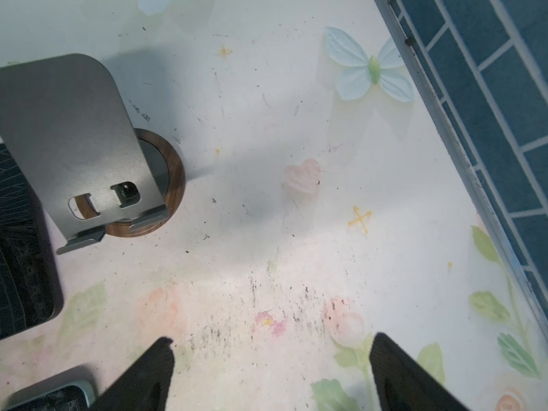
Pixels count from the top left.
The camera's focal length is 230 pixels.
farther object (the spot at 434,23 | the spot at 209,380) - the spot at 434,23
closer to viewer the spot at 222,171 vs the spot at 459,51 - the spot at 222,171
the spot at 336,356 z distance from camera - 20 centimetres
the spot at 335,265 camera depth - 22 centimetres
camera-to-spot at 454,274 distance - 23 centimetres
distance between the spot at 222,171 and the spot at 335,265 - 14 centimetres
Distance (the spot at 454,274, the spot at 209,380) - 24 centimetres
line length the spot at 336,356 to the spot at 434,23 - 37 centimetres
